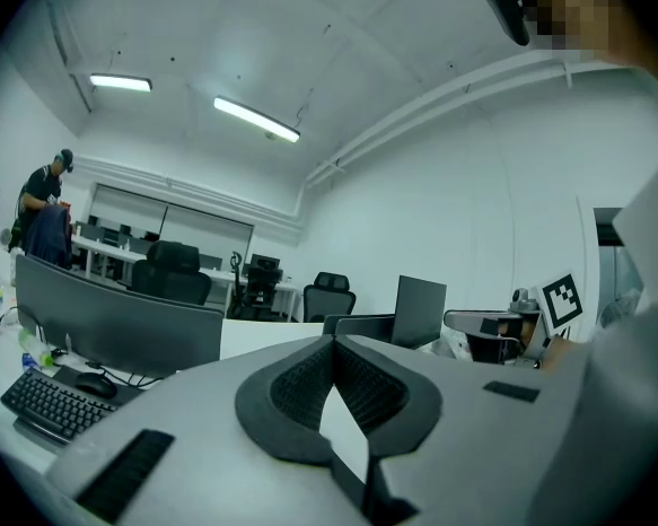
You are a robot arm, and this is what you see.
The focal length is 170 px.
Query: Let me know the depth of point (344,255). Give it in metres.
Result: 2.355 metres
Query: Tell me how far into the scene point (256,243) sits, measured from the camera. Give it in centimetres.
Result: 326.1 centimetres
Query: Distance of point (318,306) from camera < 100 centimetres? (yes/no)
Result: no
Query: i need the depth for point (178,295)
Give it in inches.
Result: 33.5 inches
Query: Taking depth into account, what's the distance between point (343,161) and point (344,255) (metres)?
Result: 1.448 metres
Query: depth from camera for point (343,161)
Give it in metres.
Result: 2.352 metres
